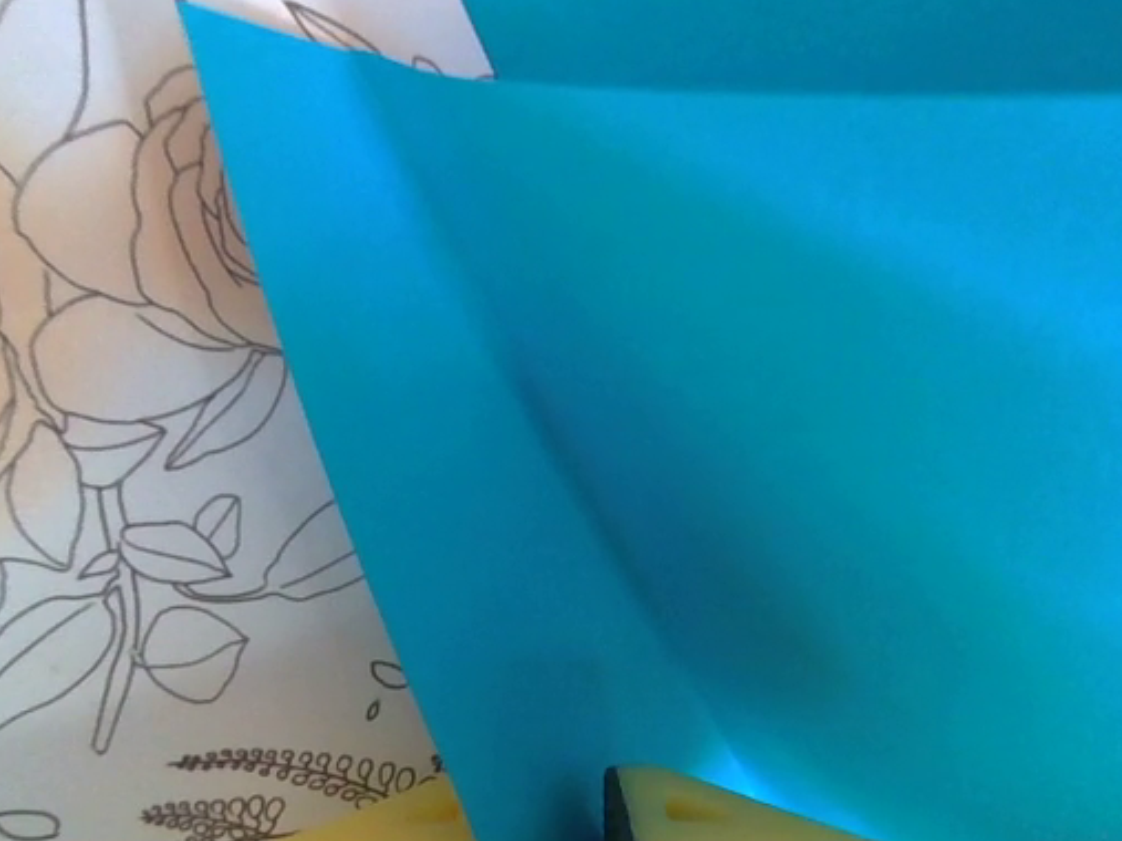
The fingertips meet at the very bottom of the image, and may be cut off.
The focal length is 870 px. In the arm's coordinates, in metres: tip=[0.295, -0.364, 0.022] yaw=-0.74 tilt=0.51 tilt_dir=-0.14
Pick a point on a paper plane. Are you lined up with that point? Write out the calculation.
Paper plane: at (808, 397)
Going straight down, the gripper lands at: (566, 801)
Error right in the image ≈ 0.013 m
Error up in the image ≈ 0.045 m
Image right, in the arm's axes = (cos(yaw), sin(yaw)) = (cos(-0.74), sin(-0.74)) = (0.738, -0.674)
Image up, in the arm's axes = (-sin(yaw), cos(yaw)) = (0.674, 0.738)
Move = error right * image right + error up * image up = 0.013 * (0.738, -0.674) + 0.045 * (0.674, 0.738) = (0.040, 0.024) m
New position = tip + move = (0.295, -0.364) + (0.040, 0.024) = (0.335, -0.340) m
Distance to move = sqrt(0.040^2 + 0.024^2) = 0.047 m
Lined up (within 0.02 m)? 0.047 >= 0.02, so no
